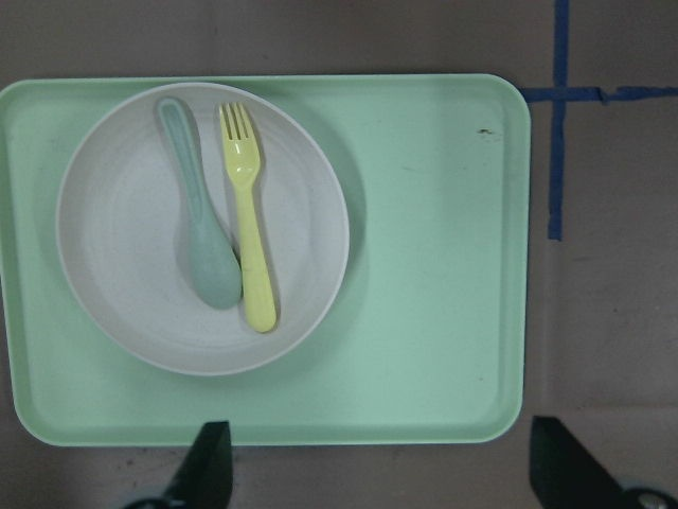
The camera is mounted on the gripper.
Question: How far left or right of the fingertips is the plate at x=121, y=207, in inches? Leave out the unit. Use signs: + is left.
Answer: 6.2

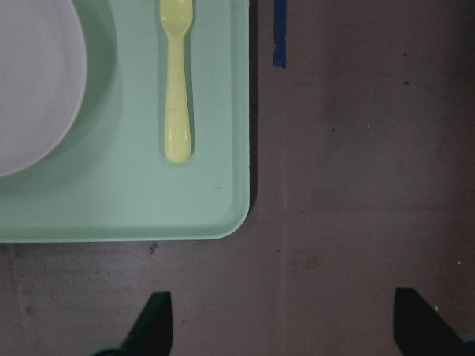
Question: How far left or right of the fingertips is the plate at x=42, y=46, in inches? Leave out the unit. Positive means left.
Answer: 7.2

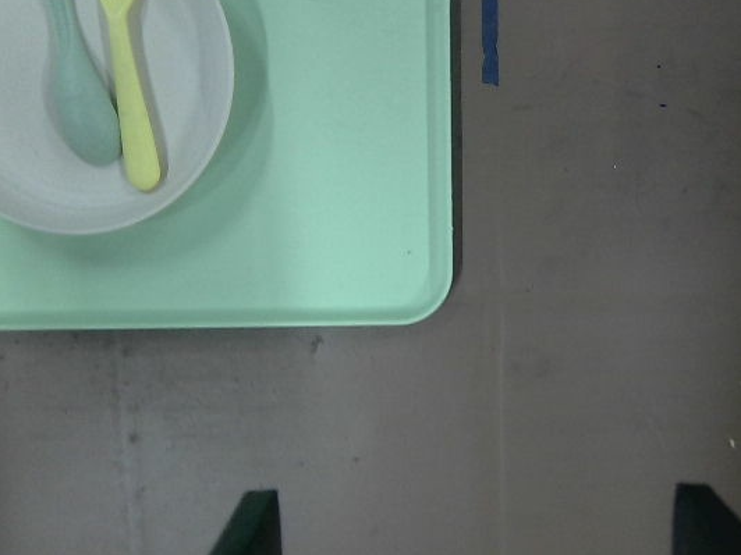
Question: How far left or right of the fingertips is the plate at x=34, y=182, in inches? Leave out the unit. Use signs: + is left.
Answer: 10.4

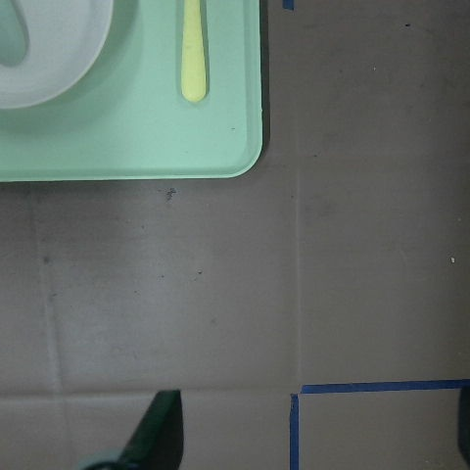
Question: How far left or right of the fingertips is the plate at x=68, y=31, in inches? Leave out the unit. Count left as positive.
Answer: 8.2

